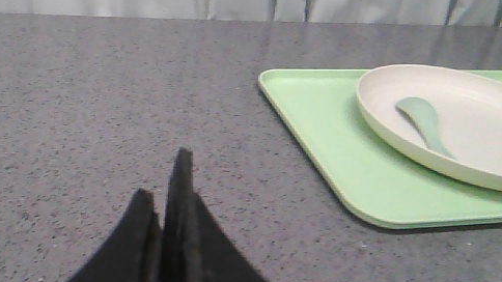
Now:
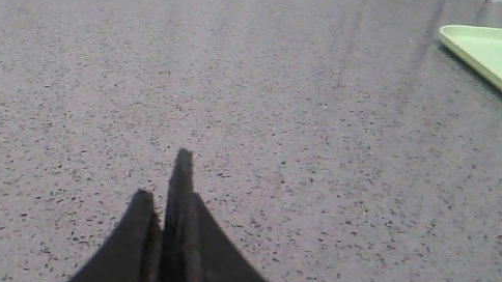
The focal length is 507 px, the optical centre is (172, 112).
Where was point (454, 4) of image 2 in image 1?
[280, 27]
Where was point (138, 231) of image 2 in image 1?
on the gripper
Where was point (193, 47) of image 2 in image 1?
[38, 123]
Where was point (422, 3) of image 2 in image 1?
[252, 31]
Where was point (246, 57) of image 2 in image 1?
[89, 131]
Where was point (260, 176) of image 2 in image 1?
out of view
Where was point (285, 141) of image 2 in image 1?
hidden
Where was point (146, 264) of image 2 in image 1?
on the gripper
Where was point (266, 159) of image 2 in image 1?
hidden
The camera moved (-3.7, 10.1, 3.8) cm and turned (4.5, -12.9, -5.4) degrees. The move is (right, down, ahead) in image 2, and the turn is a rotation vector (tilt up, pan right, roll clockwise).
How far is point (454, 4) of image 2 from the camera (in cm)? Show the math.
In image 1: (280, 27)
Lens distortion: small
With the camera's turn undone = (280, 27) rotated by (-4.5, 12.9, 5.4) degrees = (412, 79)
Disparity in y = 79 - 4 = 75 px
Pixels from centre = 79 - 112 = -33 px
Depth = (focal length · move down - pixels from centre · move ahead) / disparity = (507 · 10.1 - (-33) · 3.8) / 75 = (5120.7 - (-125.4)) / 75 = 5246.1 / 75 = 69.9 cm
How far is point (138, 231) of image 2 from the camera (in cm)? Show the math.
In image 1: it moves with the camera, so can't triangulate
Estimated depth ≈ 9.9 cm
